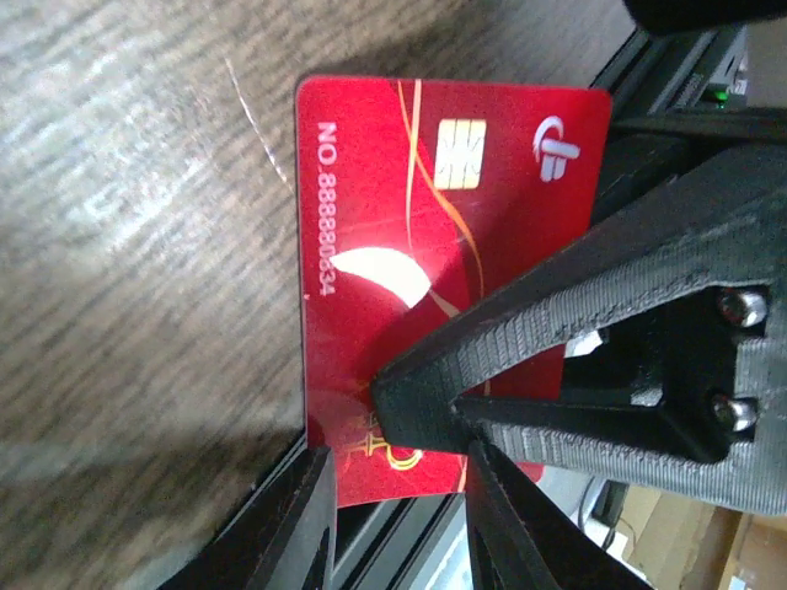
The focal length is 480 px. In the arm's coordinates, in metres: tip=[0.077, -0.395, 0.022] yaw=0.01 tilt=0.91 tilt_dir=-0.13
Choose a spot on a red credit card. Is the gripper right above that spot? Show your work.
Red credit card: at (440, 187)
Spot straight below the gripper: (367, 452)
Gap right in the picture ~ 0.016 m
Gap up in the picture ~ 0.053 m
Picture right, in the arm's axes = (cos(yaw), sin(yaw)) = (cos(0.01), sin(0.01)) = (1.000, 0.010)
Picture up, in the arm's axes = (-sin(yaw), cos(yaw)) = (-0.010, 1.000)
Move = gap right * picture right + gap up * picture up = 0.016 * (1.000, 0.010) + 0.053 * (-0.010, 1.000) = (0.015, 0.053) m
Target = tip + move = (0.077, -0.395) + (0.015, 0.053) = (0.092, -0.342) m
Length of the move = sqrt(0.015**2 + 0.053**2) = 0.055 m
Lined up (within 0.02 m)? 0.055 >= 0.02, so no
